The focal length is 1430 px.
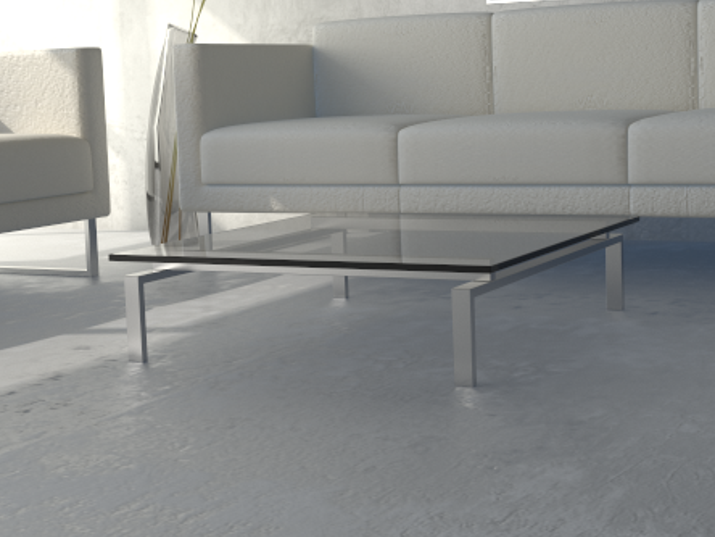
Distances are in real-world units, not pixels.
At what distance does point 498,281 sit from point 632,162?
986 millimetres

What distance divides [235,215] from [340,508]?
10.2 feet

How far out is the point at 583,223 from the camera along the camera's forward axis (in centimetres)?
274

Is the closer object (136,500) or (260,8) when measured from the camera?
(136,500)

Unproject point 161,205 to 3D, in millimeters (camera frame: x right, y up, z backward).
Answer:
(-577, 185, -4190)

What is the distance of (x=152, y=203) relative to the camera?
4206mm

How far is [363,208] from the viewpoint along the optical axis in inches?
138

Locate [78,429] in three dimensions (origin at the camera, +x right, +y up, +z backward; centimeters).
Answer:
(-40, -23, -203)

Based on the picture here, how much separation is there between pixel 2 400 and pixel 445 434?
2.44ft

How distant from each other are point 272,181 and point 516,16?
2.77ft

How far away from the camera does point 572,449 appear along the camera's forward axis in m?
1.84

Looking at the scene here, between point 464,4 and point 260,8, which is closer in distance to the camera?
point 464,4

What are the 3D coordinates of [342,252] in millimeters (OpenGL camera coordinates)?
(-26, 27, -2424)

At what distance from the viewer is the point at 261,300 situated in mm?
3181

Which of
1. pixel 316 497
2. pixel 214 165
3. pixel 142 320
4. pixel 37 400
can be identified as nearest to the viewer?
pixel 316 497

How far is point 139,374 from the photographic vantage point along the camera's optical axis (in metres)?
2.40

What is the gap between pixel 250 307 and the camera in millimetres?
3095

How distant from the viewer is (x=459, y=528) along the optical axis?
1.53m

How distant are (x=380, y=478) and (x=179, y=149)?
2.15 meters

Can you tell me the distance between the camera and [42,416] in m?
2.12

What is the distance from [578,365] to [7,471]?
98cm

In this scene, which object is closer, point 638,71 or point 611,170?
point 611,170

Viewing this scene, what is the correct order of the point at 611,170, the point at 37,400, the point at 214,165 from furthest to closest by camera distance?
the point at 214,165, the point at 611,170, the point at 37,400
